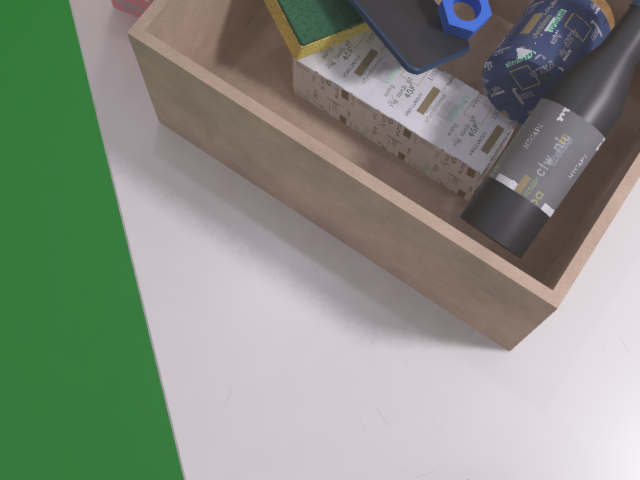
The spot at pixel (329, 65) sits 84.6 cm from the camera.
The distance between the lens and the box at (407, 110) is 83.3 cm.
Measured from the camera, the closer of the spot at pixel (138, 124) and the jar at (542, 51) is the jar at (542, 51).
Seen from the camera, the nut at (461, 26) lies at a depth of 78.5 cm.
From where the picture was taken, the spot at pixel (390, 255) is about 81.7 cm away.
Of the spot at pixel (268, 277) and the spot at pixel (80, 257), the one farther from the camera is the spot at pixel (80, 257).
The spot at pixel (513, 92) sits 79.8 cm from the camera.
